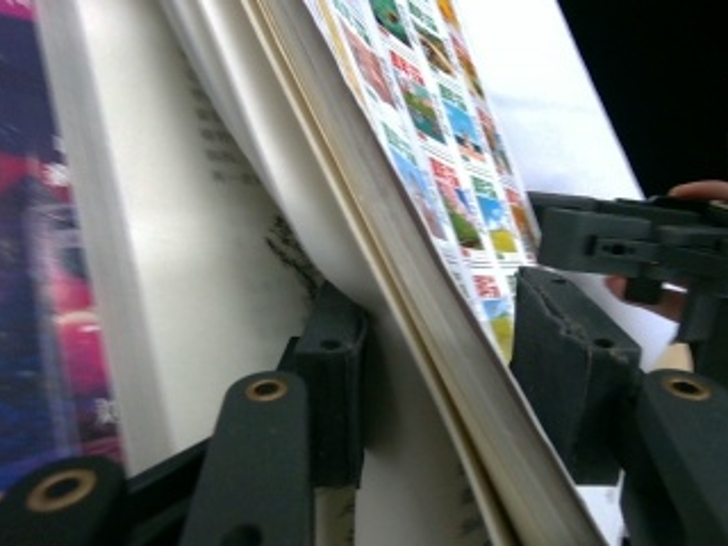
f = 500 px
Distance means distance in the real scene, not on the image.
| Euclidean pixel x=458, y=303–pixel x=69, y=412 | 7.3 centimeters |
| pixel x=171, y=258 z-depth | 11.4 centimeters |
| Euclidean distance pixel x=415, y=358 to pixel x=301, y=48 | 5.8 centimeters |
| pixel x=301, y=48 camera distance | 8.8 centimeters |
